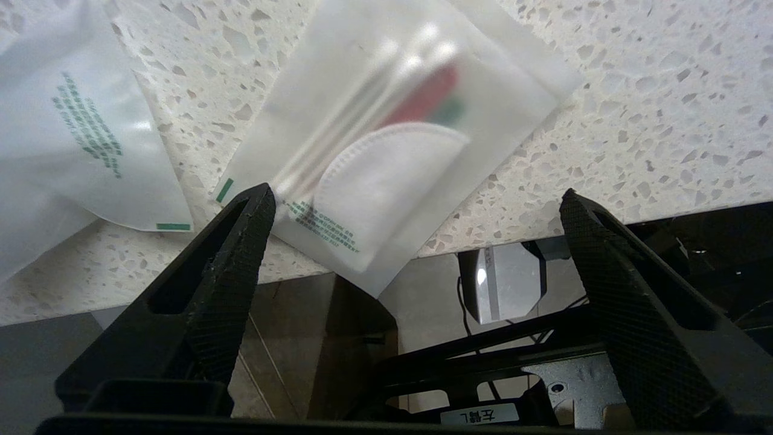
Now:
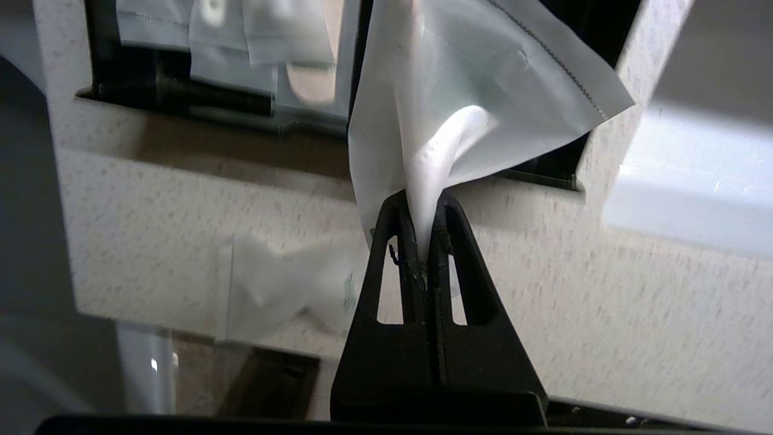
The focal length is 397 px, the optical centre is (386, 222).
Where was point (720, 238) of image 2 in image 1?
out of view
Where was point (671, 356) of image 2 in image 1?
out of view
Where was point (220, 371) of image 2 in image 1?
[254, 362]
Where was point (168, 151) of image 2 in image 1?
out of view
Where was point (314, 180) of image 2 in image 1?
out of view
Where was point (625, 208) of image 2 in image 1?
out of view
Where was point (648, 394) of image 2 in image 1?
out of view
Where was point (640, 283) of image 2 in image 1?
out of view
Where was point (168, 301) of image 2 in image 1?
out of view
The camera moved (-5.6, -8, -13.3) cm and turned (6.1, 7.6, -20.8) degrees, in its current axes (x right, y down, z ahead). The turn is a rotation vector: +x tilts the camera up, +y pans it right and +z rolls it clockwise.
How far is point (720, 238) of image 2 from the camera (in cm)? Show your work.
Same point in image 1: out of view, so can't triangulate
Depth: about 22.7 cm
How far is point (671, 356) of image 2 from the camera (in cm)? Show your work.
Same point in image 1: out of view, so can't triangulate
Depth: about 25.7 cm
